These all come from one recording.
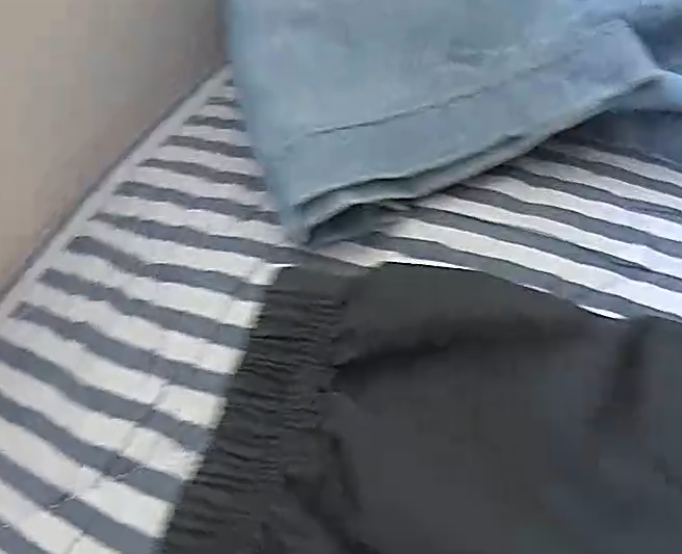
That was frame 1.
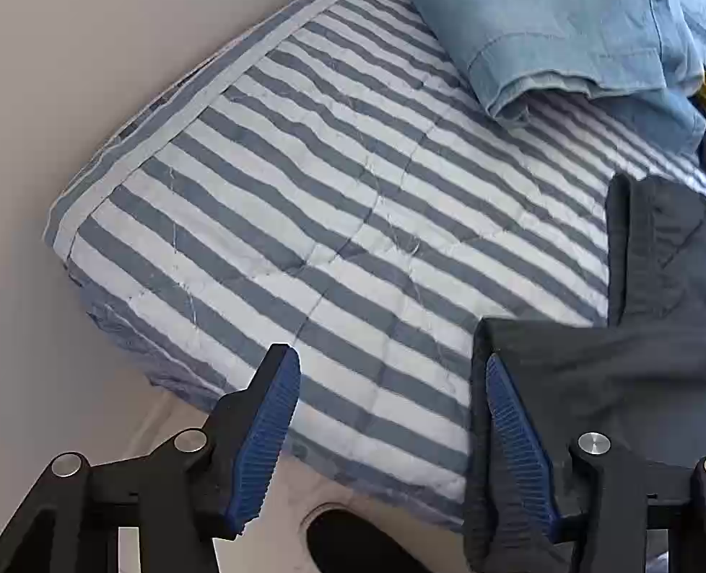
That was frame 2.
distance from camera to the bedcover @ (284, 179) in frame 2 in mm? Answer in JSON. {"value_mm": 192}
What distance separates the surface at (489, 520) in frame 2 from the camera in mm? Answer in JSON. {"value_mm": 144}
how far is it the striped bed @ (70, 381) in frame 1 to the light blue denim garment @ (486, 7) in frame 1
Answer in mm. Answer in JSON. {"value_mm": 238}
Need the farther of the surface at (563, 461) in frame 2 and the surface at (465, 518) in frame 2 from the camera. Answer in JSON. {"value": "surface at (465, 518) in frame 2"}
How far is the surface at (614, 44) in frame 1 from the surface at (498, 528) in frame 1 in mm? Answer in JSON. {"value_mm": 213}
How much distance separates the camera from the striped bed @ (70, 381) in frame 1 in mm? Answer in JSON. {"value_mm": 235}
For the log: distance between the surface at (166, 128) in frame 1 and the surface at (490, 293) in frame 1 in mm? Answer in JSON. {"value_mm": 237}
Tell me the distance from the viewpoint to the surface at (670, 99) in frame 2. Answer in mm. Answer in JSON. {"value_mm": 234}
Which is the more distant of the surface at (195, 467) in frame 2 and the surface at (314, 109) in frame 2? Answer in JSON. {"value": "surface at (314, 109) in frame 2"}
